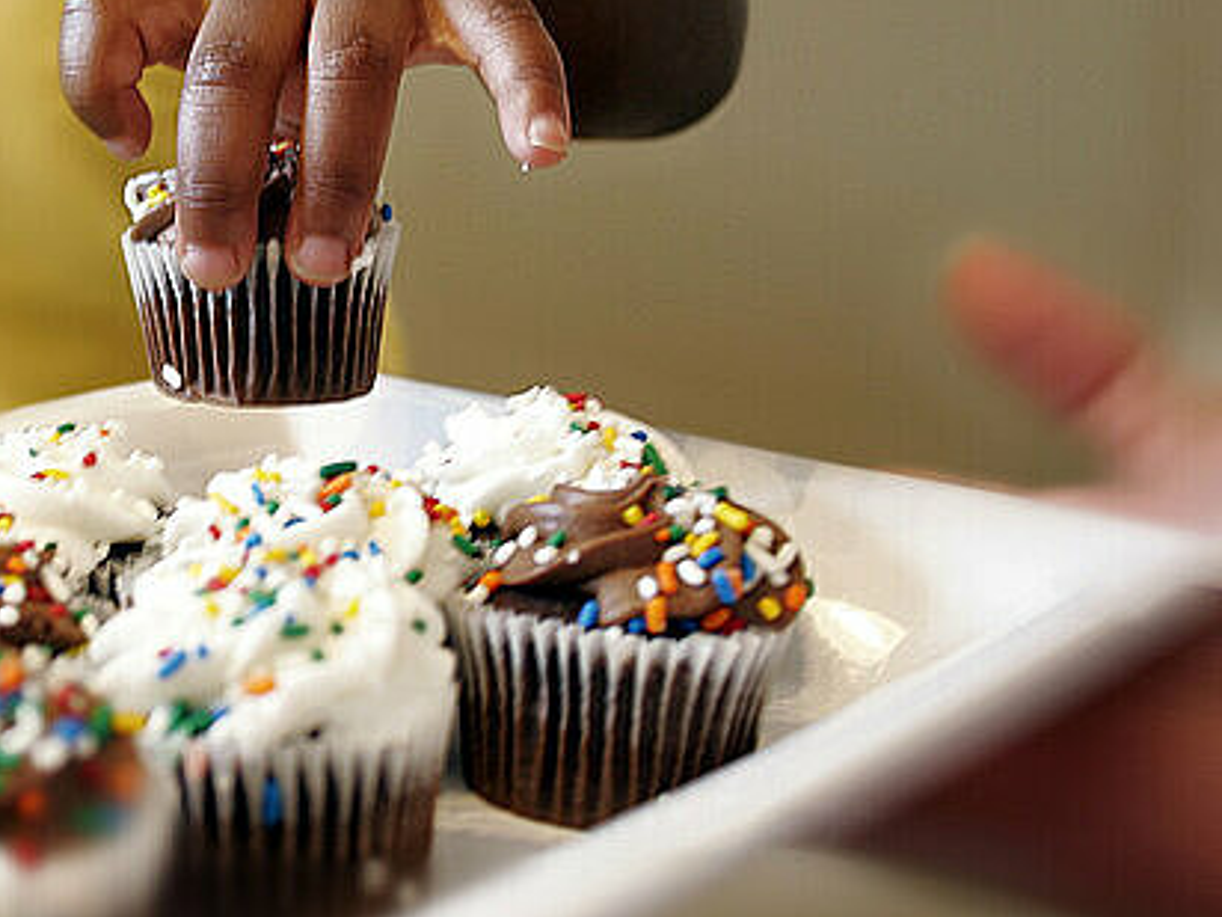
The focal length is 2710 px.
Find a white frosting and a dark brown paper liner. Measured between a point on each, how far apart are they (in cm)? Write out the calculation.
White frosting: pixel (274, 648), depth ~ 37.4 cm
Dark brown paper liner: pixel (600, 710), depth ~ 40.7 cm
Difference in the image plane ~ 5.0 cm
Depth difference = 40.7 - 37.4 = 3.3 cm
Total distance = sqrt(difference in the image plane**2 + depth difference**2) = sqrt(5.0**2 + 3.3**2) = 6.0 cm
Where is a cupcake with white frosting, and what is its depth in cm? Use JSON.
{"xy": [286, 728], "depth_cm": 36.7}
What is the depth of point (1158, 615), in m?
0.414
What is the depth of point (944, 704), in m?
0.362
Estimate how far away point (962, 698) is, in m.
0.365
